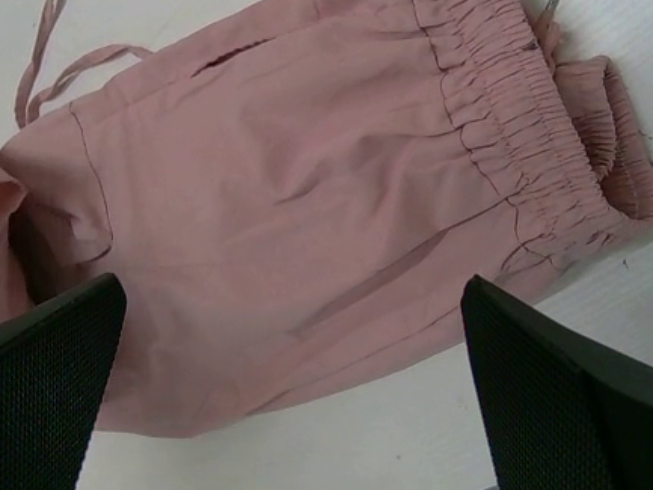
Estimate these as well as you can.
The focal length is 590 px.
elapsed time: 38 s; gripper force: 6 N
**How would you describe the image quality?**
Somewhat soft and slightly grainy

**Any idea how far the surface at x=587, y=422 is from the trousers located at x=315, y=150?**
25.8 centimetres

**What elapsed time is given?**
38 s

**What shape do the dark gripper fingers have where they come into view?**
Tapered, with pointed tips

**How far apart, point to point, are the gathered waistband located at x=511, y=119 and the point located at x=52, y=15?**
38.8 centimetres

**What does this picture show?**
A crumpled pink garment with a gathered elastic band lies on a pale surface, with two dark gripper fingers reaching in from the bottom corners.

